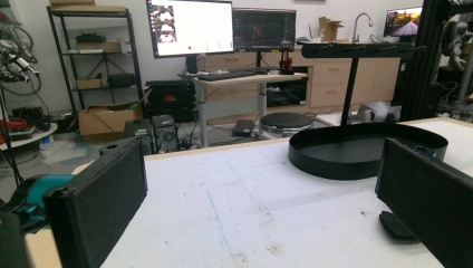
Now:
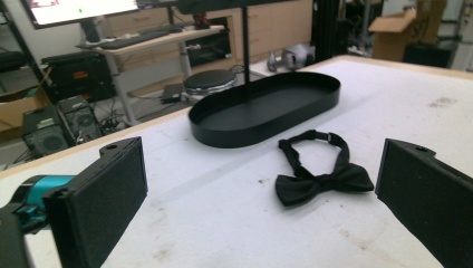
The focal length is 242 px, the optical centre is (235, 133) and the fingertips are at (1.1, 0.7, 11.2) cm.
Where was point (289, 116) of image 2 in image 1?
[388, 162]
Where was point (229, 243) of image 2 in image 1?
[337, 258]
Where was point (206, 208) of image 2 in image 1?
[311, 223]
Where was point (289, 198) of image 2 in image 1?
[401, 233]
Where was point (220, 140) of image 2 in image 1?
[318, 169]
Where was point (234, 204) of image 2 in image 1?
[338, 226]
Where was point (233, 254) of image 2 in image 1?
[343, 267]
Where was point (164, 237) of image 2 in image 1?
[274, 236]
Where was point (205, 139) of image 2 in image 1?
[304, 165]
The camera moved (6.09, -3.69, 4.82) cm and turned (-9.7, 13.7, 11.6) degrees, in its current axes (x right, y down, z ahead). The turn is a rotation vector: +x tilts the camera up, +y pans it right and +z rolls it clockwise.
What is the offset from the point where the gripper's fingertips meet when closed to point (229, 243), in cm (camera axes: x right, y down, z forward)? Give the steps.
Same point in image 1: (337, 258)
Lens distortion: small
Without the rotation = (337, 258) rotated by (9.7, -13.7, -11.6) degrees = (286, 189)
Disparity in x = 286 - 229 = 57 px
Pixels from centre = 286 - 235 = 51 px
Depth = (focal length * move right - pixels from centre * move ahead) / disparity = (242 * 6.09 - 51 * 4.82) / 57 = (1473.78 - 245.82) / 57 = 1227.96 / 57 = 21.5 cm
Right of the camera = (x - centre x) * depth / focal length = (229 - 235) * 21.5 / 242 = -0.5 cm
Down from the camera = (y - centre y) * depth / focal length = (243 - 133) * 21.5 / 242 = 9.8 cm
Offset = (right, down, depth) - fingertips = (-0.5, 9.8, 21.5) - (1.1, 0.7, 11.2) = (-1.6, 9.1, 10.3) cm
Is that point where the fingertips would close? no
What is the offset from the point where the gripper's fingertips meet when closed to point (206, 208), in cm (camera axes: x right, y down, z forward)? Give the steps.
Same point in image 1: (311, 223)
Lens distortion: small
Without the rotation = (311, 223) rotated by (9.7, -13.7, -11.6) degrees = (260, 166)
Disparity in x = 260 - 206 = 54 px
Pixels from centre = 260 - 235 = 25 px
Depth = (focal length * move right - pixels from centre * move ahead) / disparity = (242 * 6.09 - 25 * 4.82) / 54 = (1473.78 - 120.5) / 54 = 1353.28 / 54 = 25.1 cm
Right of the camera = (x - centre x) * depth / focal length = (206 - 235) * 25.1 / 242 = -3.0 cm
Down from the camera = (y - centre y) * depth / focal length = (208 - 133) * 25.1 / 242 = 7.8 cm
Offset = (right, down, depth) - fingertips = (-3.0, 7.8, 25.1) - (1.1, 0.7, 11.2) = (-4.1, 7.1, 13.9) cm
Is that point where the fingertips would close? no
